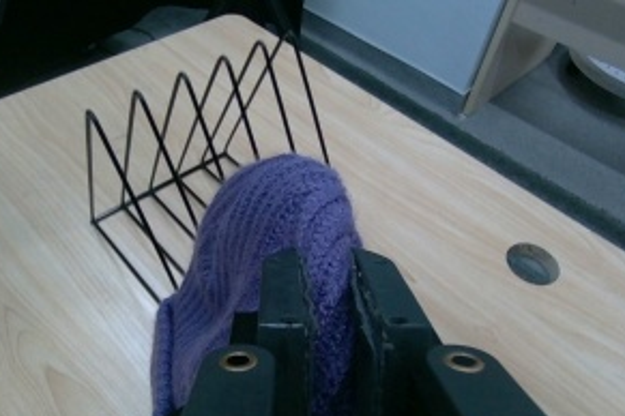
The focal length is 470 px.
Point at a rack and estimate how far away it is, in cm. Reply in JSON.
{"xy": [153, 185], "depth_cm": 47.5}
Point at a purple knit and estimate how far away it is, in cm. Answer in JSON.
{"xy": [273, 219], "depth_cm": 12.6}
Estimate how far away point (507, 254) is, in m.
0.44
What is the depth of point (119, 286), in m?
0.40
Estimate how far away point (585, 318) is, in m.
0.40
